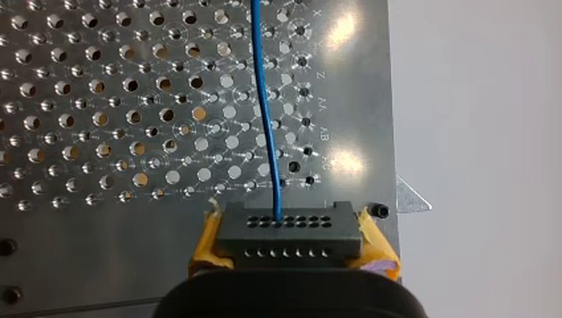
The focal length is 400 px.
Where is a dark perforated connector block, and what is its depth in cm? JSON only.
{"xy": [314, 239], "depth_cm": 11.8}
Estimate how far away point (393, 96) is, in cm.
29.1
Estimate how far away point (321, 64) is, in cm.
26.8
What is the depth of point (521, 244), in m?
0.310
